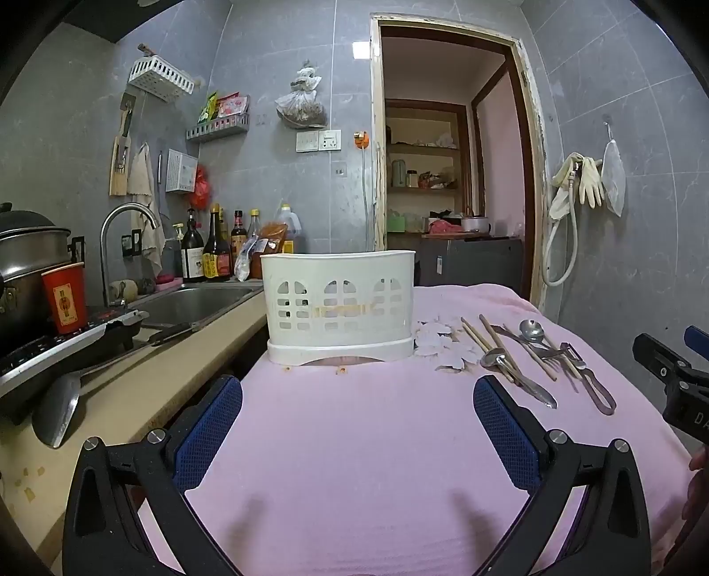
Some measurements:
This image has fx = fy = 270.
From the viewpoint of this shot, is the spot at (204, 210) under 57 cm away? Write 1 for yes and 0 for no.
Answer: 0
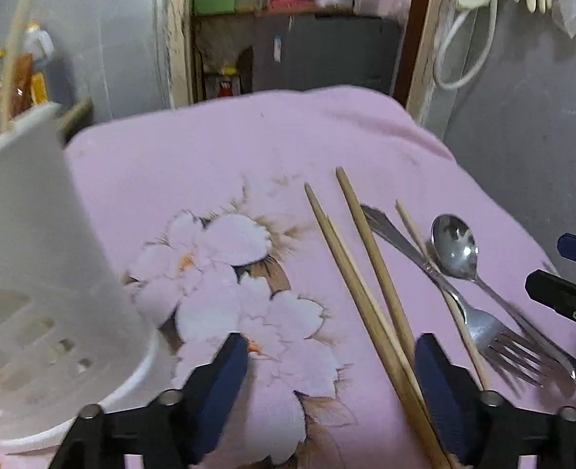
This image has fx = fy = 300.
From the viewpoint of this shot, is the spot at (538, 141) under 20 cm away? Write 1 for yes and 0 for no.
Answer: 0
